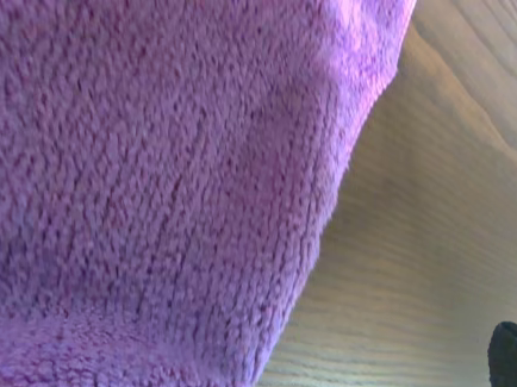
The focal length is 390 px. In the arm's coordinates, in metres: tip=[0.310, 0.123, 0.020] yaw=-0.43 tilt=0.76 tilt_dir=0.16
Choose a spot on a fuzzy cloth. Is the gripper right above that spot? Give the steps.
Fuzzy cloth: pixel (139, 124)
Going straight down, the gripper lands at: (262, 336)
Error right in the image: about -0.030 m
Error up in the image: about 0.056 m
Image right, in the arm's axes = (cos(yaw), sin(yaw)) = (cos(-0.43), sin(-0.43)) = (0.909, -0.417)
Image up, in the arm's axes = (-sin(yaw), cos(yaw)) = (0.417, 0.909)
Move = error right * image right + error up * image up = -0.030 * (0.909, -0.417) + 0.056 * (0.417, 0.909) = (-0.004, 0.063) m
Goal = tip + move = (0.310, 0.123) + (-0.004, 0.063) = (0.306, 0.186) m
Length of the move = sqrt((-0.004)^2 + 0.063^2) = 0.063 m
Lined up (within 0.02 m)? 0.063 >= 0.02, so no
